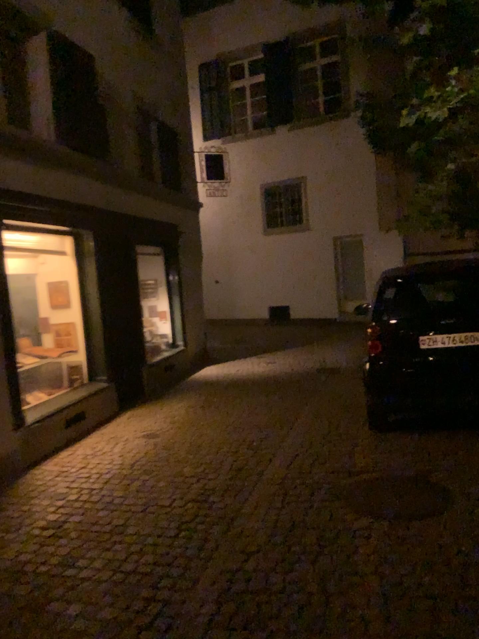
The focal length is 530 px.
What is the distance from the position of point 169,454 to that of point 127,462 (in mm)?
377

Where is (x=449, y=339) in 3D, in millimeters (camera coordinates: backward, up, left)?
(-4672, -235, -1840)

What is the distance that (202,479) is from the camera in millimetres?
4195

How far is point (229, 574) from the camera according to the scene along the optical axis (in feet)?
9.47

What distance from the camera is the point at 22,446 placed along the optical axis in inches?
184

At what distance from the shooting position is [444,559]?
2787mm

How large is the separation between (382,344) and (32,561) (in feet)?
10.8

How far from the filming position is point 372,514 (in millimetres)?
3385

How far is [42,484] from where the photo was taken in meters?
4.25

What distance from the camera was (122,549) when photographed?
10.5 feet

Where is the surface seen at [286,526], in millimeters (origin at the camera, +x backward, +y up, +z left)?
(-3346, -1339, -303)

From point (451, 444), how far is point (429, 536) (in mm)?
1479

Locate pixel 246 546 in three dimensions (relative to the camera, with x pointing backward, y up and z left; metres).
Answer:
(-3.15, -1.38, -0.05)

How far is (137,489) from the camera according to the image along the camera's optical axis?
4.07 meters

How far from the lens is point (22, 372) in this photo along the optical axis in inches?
191
